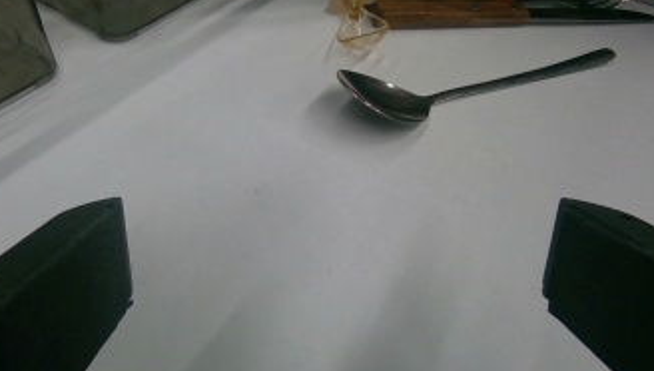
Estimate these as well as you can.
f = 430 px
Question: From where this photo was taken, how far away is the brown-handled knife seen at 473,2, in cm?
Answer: About 25.9 cm.

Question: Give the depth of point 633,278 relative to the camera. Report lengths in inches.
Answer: About 2.7 in.

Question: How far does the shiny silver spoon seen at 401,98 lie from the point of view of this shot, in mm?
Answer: About 196 mm.

